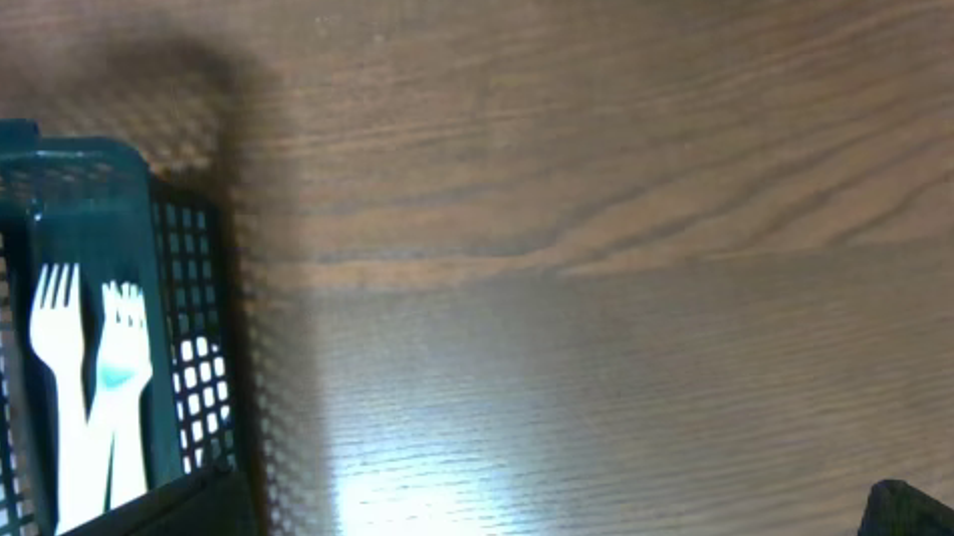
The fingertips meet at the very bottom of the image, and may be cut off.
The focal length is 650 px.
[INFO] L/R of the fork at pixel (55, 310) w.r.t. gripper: left
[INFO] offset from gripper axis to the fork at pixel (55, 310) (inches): 10 to the left and 3 down
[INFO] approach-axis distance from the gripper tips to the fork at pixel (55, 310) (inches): 9
